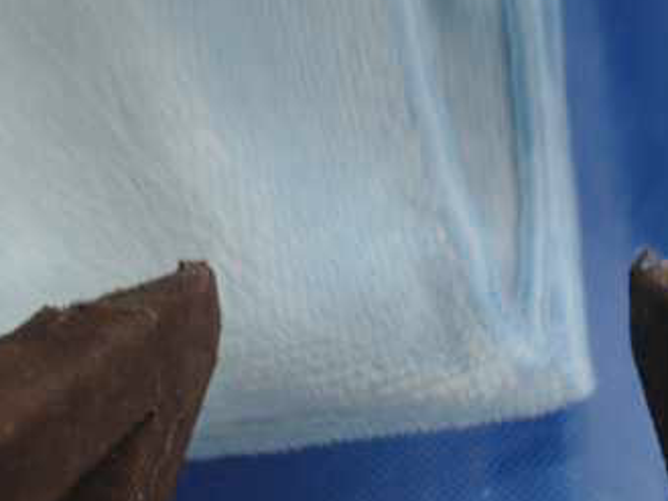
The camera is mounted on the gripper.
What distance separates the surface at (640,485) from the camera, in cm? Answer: 21.8 centimetres.
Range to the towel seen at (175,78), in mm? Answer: 224 millimetres.
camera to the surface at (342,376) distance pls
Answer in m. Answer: 0.206 metres.
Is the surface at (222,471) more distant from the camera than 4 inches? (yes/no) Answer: Yes.
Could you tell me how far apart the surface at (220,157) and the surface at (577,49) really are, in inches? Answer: 2.6 inches.
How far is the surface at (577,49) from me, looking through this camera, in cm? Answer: 22.9 centimetres.
